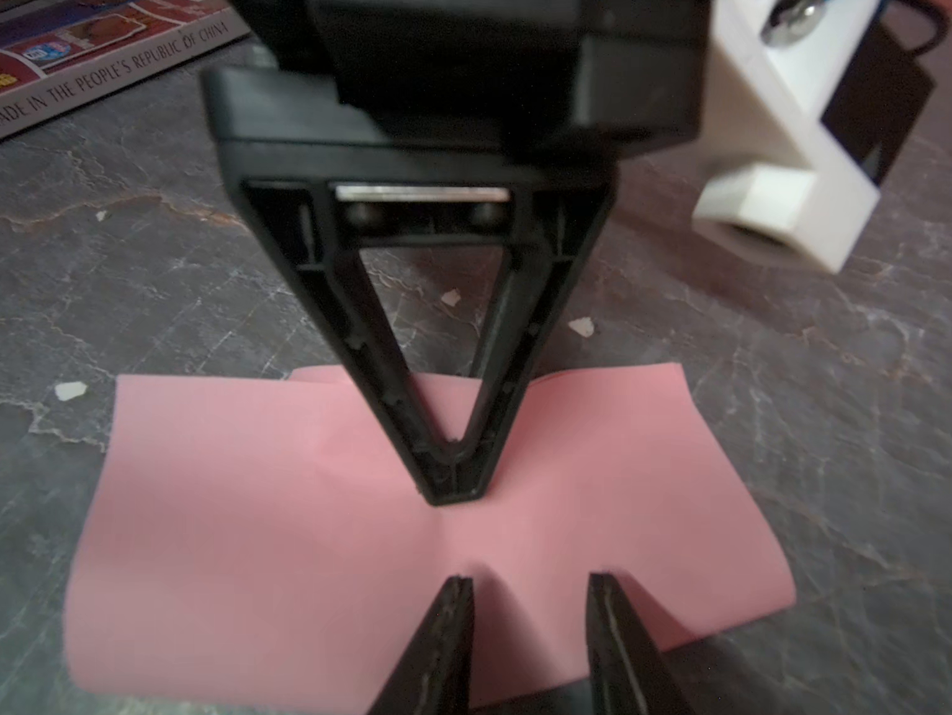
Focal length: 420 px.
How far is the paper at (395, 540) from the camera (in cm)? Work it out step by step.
Actual size ~ 17.4 cm
Edges: (80, 542), (775, 539)
Size in pixels = sqrt((775 - 80)**2 + (542 - 539)**2) = 695 px
Depth = focal length * actual size / size in pixels = 420 * 17.4 / 695 = 10.5 cm
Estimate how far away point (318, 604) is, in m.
0.096
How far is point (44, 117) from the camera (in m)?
0.194
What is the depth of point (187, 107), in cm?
21.1
